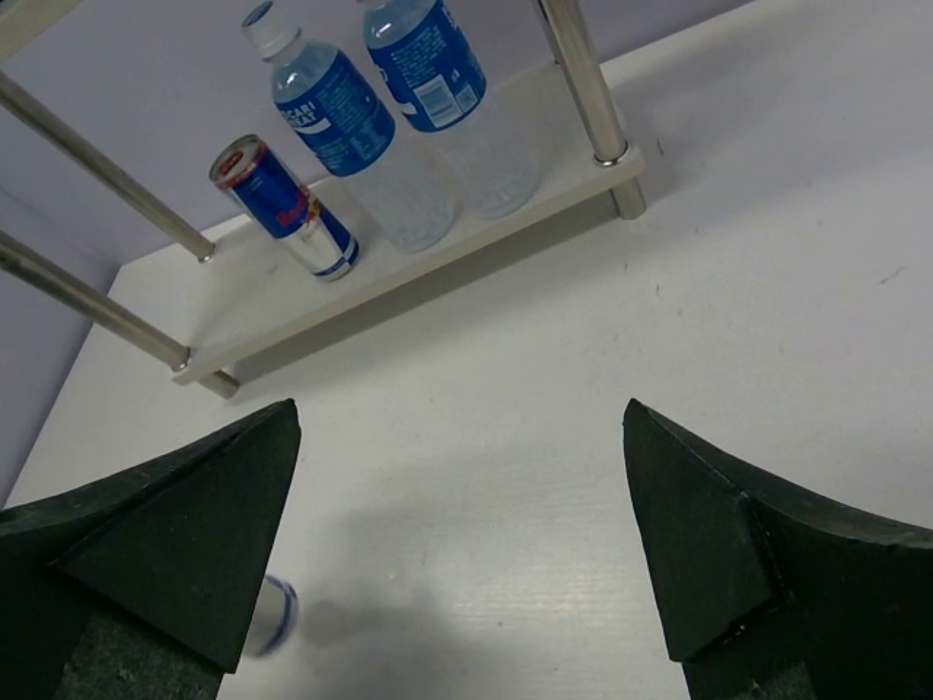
A gripper closing on the can at pixel (248, 171) needs an opening of about 1.9 in.
The camera's distance to the can at pixel (248, 171) comes out to 17.2 in.
The actual length of the can at pixel (248, 171) is close to 5.6 in.
The nearer to the camera, of the metal rail at pixel (561, 22) and the shelf leg at pixel (18, 101), is the metal rail.
